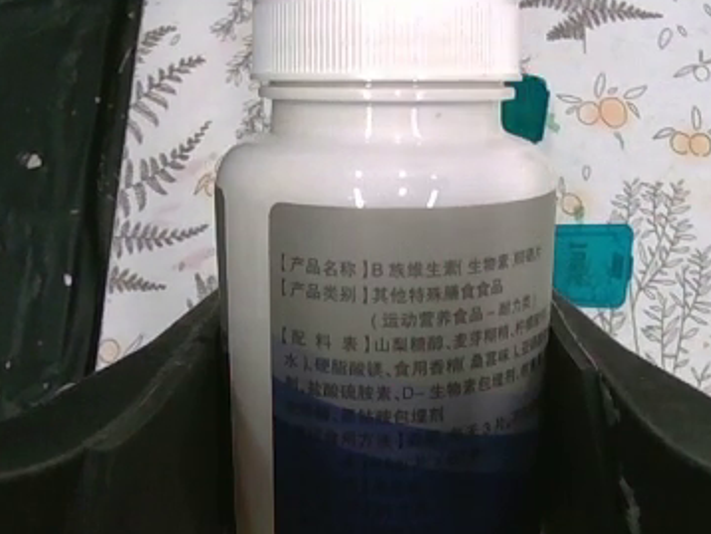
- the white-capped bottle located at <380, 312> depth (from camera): 9.6 centimeters
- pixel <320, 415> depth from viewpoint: 10.1 centimeters
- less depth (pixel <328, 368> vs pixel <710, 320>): pixel <328, 368>
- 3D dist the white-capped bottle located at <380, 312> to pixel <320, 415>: 1.6 centimeters
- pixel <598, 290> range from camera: 24.9 centimeters
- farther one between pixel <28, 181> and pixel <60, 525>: pixel <28, 181>
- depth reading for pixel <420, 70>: 9.3 centimeters
